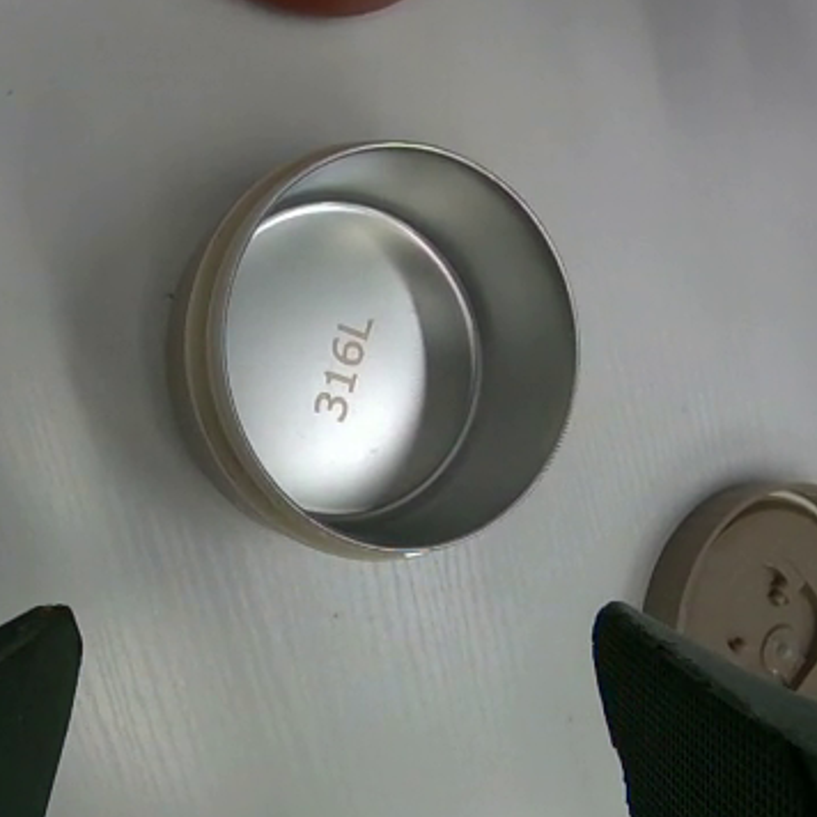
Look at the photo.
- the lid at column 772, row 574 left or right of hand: Right.
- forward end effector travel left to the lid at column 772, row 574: 13.4 centimeters.
